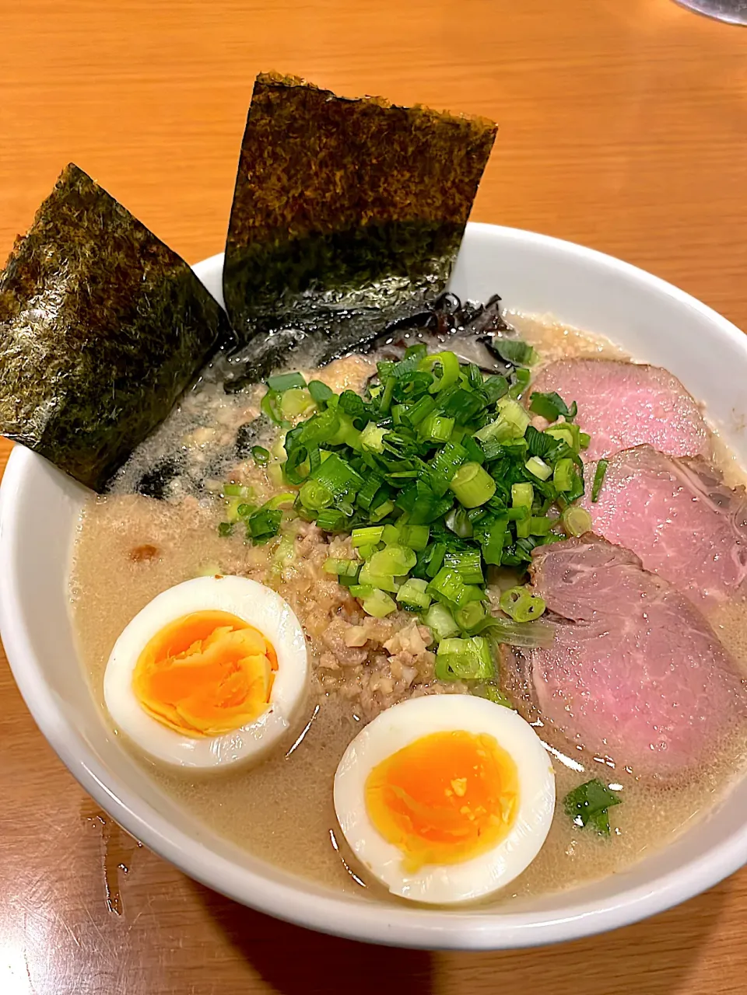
What does the egg yolk @ x=443, y=798 measure across? -> Something like 31 millimeters.
Estimate depth: the egg yolk @ x=443, y=798. -> Close to 225 millimeters.
Can I get the width of the soft-boiled egg half @ x=447, y=798? -> 43 millimeters wide.
Is the egg white @ x=405, y=734 more than 65 millimeters in width? Yes or no? -> No.
distance the pink pork slice @ x=628, y=405 and the soft-boiled egg half @ x=447, y=798 -> Approximately 133 millimeters.
